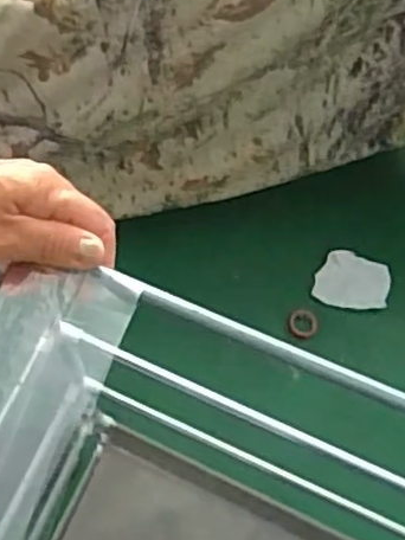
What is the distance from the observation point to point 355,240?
1491mm

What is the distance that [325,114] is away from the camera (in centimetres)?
113.0

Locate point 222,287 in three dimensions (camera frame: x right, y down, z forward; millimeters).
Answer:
(34, 27, 1425)

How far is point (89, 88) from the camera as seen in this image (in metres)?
0.96

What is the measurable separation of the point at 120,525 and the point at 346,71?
2.135 ft

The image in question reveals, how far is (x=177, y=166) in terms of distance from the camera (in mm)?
1210

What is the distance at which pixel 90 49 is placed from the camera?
902 mm

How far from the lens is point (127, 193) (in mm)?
1266

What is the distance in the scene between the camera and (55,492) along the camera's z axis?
0.89m

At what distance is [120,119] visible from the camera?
102.1cm

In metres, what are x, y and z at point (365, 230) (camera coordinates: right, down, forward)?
(0.314, -0.082, 1.503)

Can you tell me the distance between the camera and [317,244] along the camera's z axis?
147.6 cm

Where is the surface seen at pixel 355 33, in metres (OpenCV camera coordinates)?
(0.201, -0.310, 0.978)

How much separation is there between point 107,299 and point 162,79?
60.8cm

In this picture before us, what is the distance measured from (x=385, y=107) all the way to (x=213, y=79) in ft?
0.97
